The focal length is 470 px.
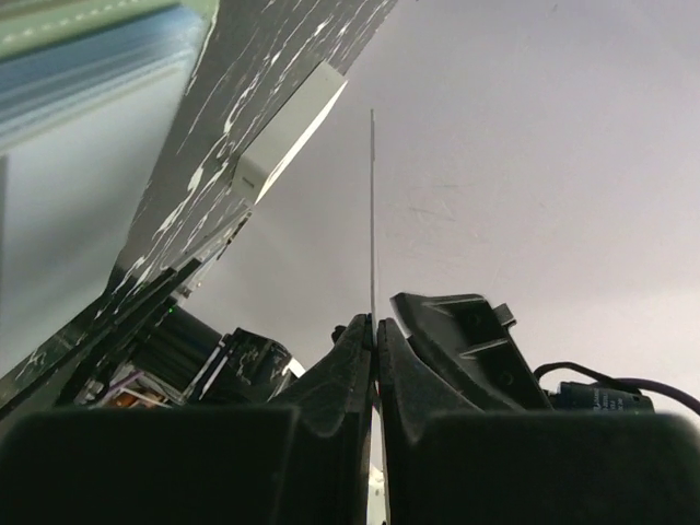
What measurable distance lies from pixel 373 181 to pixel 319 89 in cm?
31.4

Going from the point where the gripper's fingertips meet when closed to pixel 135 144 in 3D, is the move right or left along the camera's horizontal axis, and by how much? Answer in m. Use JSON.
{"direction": "left", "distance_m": 0.048}

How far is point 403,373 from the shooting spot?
9.2 cm

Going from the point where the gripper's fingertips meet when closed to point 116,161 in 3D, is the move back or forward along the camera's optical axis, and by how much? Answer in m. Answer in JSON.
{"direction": "back", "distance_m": 0.059}

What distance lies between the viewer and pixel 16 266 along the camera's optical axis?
85mm

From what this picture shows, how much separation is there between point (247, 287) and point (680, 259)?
24.96 inches

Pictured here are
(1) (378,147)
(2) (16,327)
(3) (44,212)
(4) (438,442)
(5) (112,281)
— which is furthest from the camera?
(1) (378,147)

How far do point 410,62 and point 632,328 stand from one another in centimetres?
50.8

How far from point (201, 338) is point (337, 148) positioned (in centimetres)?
32.6

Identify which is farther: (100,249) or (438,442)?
(100,249)

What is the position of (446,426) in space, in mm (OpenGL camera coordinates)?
(7, -11, -32)

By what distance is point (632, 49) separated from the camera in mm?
567

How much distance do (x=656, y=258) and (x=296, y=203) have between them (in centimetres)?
52.2

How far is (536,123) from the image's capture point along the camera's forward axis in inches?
23.75

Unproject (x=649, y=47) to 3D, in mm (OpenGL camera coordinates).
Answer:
(375, 270, -565)

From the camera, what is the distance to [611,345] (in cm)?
69.9

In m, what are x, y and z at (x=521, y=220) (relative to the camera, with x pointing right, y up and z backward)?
(0.240, 0.059, -0.647)

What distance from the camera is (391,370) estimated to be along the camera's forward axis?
0.309 feet

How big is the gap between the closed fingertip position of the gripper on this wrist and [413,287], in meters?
0.549

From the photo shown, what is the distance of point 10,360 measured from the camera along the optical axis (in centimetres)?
11.8

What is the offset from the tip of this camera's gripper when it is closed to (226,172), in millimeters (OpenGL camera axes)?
(-84, 76, -153)

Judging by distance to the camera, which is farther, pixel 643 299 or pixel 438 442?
pixel 643 299

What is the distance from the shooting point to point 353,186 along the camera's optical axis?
0.647 m

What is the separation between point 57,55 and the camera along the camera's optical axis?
6.7 cm

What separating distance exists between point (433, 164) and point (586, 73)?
22.3 cm

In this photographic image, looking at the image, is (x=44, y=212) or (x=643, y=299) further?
(x=643, y=299)

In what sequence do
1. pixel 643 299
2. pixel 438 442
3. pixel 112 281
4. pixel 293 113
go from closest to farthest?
pixel 438 442
pixel 112 281
pixel 293 113
pixel 643 299
